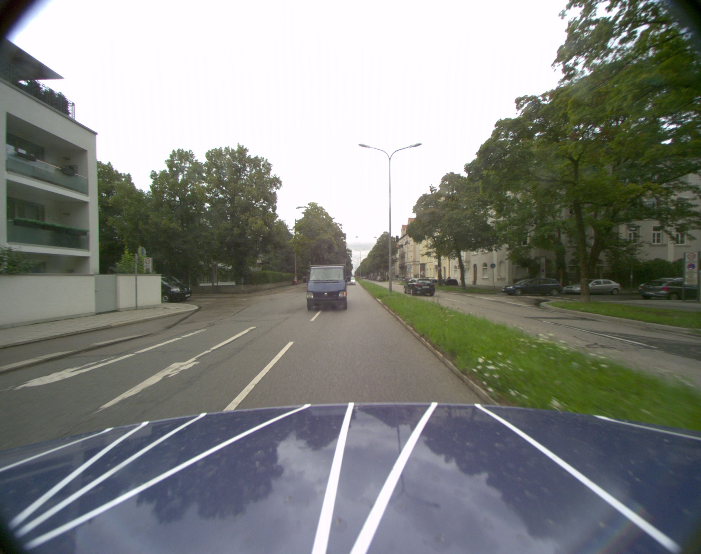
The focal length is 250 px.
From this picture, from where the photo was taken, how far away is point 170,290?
1617cm

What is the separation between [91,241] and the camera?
42.9 ft

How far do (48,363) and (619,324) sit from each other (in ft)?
54.2

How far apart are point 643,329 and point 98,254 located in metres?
24.2

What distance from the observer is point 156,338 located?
775 cm

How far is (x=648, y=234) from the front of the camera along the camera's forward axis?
28.0 m

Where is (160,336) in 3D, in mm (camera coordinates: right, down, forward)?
(-6402, 1888, 8229)

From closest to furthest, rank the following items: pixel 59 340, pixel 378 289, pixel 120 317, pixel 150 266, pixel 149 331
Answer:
pixel 59 340
pixel 149 331
pixel 120 317
pixel 150 266
pixel 378 289

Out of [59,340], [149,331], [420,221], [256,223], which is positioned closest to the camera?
[59,340]

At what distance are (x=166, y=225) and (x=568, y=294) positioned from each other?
117ft

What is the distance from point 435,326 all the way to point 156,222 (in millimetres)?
22078

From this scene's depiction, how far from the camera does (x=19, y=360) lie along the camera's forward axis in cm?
548

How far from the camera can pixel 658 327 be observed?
26.1 ft

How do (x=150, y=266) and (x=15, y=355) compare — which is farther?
(x=150, y=266)

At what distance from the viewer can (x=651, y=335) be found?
7513 millimetres

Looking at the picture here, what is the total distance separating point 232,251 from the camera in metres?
22.5

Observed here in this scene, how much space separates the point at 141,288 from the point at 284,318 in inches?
315

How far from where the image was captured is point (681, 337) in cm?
716

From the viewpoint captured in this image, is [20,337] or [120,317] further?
[120,317]

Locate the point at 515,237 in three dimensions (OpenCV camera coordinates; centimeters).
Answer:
(1466, -378, 2206)

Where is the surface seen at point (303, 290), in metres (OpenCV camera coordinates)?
(-6.07, 1.32, 30.59)

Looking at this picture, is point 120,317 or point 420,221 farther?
point 420,221

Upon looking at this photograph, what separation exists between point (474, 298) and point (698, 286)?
11.3 metres
